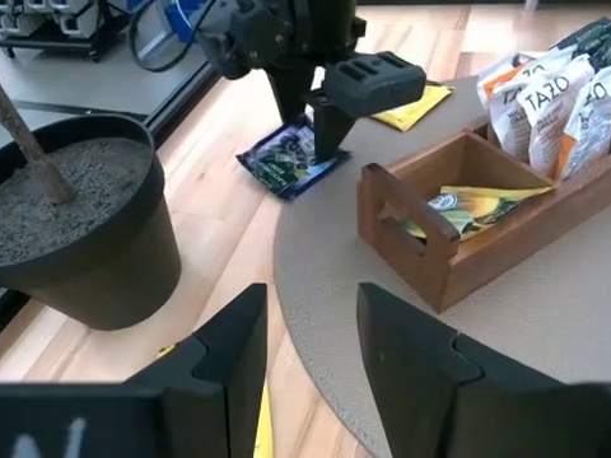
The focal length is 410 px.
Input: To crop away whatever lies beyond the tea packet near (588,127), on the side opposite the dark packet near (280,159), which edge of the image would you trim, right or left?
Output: right
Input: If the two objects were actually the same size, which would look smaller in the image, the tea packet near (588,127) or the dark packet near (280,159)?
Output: the dark packet
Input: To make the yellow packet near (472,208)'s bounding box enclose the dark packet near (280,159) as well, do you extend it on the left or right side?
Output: left
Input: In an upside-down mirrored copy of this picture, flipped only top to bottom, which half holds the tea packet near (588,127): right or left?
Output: right
